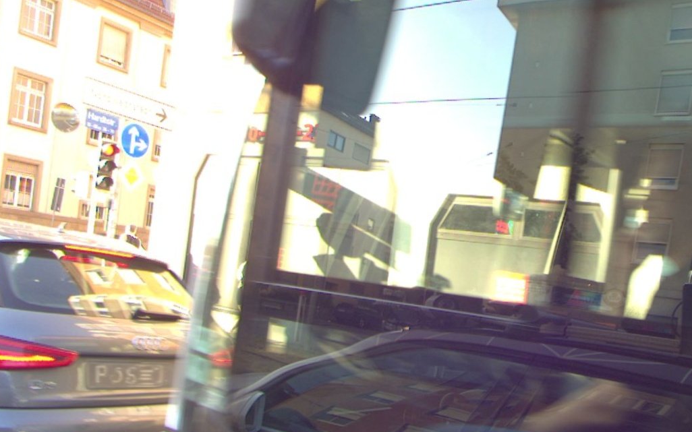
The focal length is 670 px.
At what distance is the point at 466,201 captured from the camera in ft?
3.91

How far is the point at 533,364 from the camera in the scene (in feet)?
6.99

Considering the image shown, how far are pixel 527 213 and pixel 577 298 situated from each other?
161mm

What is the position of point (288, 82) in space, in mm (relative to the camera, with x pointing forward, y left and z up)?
(1444, 113, 263)

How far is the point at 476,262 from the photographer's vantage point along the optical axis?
1369mm

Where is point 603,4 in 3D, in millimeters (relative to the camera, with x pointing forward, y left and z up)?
(1045, -406, 318)

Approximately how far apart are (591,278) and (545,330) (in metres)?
1.14

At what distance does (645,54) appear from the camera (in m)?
1.12

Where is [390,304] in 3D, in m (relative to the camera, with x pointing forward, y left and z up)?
(1.48, -0.10, -0.19)

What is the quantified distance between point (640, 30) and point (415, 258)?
1.82 feet

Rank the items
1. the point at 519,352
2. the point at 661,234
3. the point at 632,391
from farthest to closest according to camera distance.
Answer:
1. the point at 632,391
2. the point at 519,352
3. the point at 661,234

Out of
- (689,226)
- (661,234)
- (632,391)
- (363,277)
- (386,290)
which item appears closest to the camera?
(689,226)

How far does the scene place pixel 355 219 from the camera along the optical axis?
4.23 ft

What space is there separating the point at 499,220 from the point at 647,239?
323 millimetres

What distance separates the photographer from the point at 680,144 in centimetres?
101

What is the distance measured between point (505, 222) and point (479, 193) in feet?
0.23

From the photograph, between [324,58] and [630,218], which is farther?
[324,58]

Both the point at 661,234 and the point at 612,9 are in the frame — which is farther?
the point at 661,234

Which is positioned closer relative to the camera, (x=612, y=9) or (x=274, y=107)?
(x=612, y=9)

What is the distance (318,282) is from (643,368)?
7.77 ft

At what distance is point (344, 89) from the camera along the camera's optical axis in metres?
1.46

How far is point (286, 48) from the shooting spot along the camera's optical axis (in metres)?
1.43

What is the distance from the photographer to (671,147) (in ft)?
3.84
